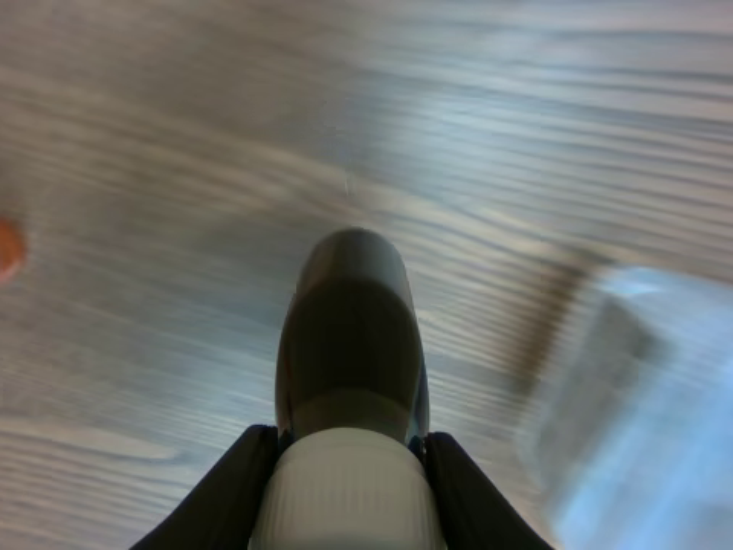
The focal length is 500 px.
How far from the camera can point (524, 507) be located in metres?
0.253

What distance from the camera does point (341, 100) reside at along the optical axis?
7.16 inches

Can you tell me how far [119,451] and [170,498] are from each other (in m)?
0.036

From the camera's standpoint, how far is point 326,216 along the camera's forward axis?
0.647 ft

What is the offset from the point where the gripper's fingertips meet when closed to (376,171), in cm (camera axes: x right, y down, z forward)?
(0.8, -7.4, 9.7)

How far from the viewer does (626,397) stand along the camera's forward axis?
231 mm

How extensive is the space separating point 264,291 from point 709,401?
0.209 meters

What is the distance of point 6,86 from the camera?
0.177m

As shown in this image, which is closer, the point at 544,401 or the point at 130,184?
the point at 130,184

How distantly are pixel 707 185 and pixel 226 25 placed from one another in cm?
19.1

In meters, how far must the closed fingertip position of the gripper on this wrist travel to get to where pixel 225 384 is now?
0.142

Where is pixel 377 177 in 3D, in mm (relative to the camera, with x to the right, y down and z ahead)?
(4, -37, 192)

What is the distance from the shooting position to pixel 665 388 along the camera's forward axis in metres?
0.229

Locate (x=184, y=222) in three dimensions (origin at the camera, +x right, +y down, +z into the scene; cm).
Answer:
(-7.3, -2.1, 19.6)

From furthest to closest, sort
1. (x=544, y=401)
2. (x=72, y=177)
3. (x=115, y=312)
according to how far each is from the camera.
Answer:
(x=544, y=401), (x=115, y=312), (x=72, y=177)

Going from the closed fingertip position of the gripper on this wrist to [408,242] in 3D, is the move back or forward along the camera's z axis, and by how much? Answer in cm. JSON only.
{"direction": "forward", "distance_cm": 10.7}

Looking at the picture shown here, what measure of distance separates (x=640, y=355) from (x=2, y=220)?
0.276 metres

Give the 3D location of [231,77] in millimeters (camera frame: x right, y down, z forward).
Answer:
(-49, -72, 178)

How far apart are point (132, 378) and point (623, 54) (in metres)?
0.238

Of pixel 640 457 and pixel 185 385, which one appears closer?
pixel 185 385

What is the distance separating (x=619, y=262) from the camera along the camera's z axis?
207 millimetres

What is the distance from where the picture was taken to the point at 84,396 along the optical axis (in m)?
0.223

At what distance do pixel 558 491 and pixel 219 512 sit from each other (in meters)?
0.233

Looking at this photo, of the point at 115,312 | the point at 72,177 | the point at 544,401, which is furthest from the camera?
the point at 544,401

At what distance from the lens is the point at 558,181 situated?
0.639 feet

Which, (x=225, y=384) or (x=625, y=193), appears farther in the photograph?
(x=225, y=384)

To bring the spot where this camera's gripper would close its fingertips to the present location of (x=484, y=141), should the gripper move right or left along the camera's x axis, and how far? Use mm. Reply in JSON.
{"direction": "right", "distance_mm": 49}
